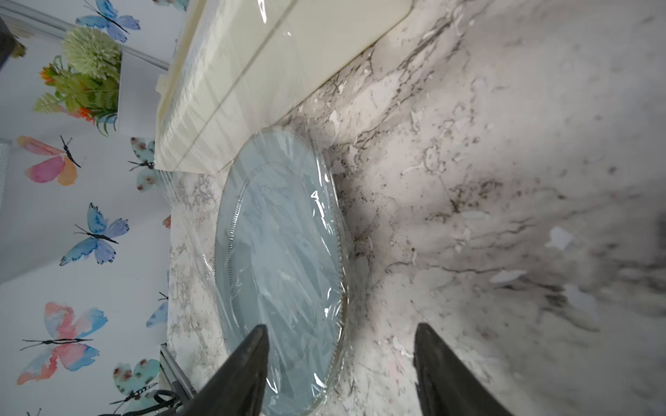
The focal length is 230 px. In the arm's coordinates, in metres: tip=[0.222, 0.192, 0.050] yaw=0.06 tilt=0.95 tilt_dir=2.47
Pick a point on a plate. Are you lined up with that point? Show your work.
Plate: pixel (278, 253)
Spot straight below the gripper: (396, 313)
Error right in the image ≈ -0.107 m
Error up in the image ≈ 0.023 m
Image right, in the arm's axes = (cos(yaw), sin(yaw)) = (cos(0.06), sin(0.06)) = (0.998, 0.060)
Image up, in the arm's axes = (-sin(yaw), cos(yaw)) = (-0.060, 0.998)
Move = error right × image right + error up × image up = -0.107 × (0.998, 0.060) + 0.023 × (-0.060, 0.998) = (-0.108, 0.017) m
New position = tip + move = (0.222, 0.192) + (-0.108, 0.017) = (0.114, 0.209) m
Length of the move = √((-0.108)² + 0.017²) = 0.109 m
Lined up (within 0.02 m)? 0.109 ≥ 0.02, so no
